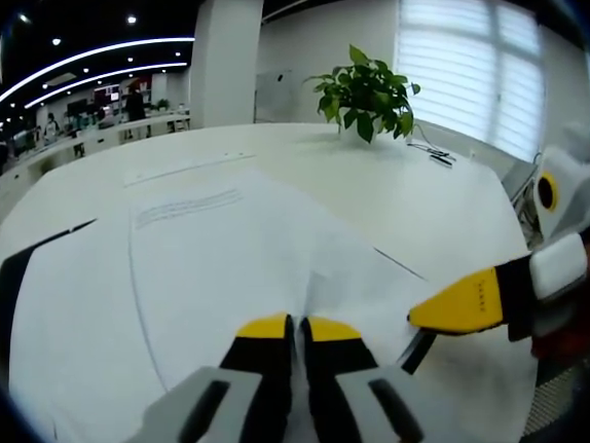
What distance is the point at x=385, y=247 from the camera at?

About 204 millimetres

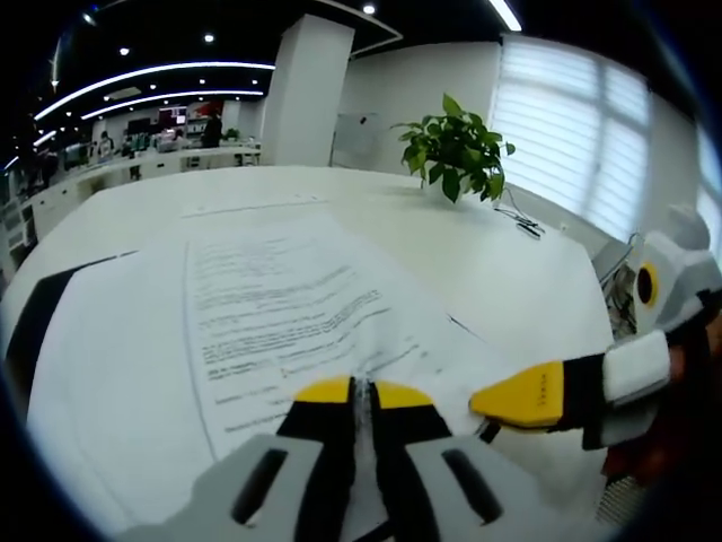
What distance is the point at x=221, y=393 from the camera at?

About 93 millimetres

